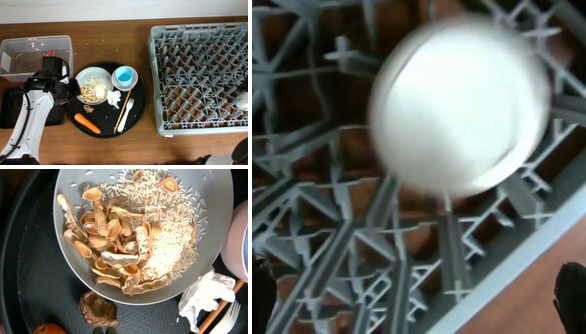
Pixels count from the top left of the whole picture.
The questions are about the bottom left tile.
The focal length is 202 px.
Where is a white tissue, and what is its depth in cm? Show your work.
Location: (202, 294)
Edges: (184, 317), (230, 277)
Size in the image = √((230 − 184)² + (317 − 277)²) = 61 px
Real size ≈ 6.9 cm
Depth = focal length × real size / size in the image = 202 × 6.9 / 61 = 22.8 cm
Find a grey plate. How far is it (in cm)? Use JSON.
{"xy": [78, 182], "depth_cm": 18.5}
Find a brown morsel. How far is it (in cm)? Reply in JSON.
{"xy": [98, 308], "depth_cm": 20.8}
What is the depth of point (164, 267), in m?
0.220
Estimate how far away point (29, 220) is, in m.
0.185
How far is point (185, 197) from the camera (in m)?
0.213
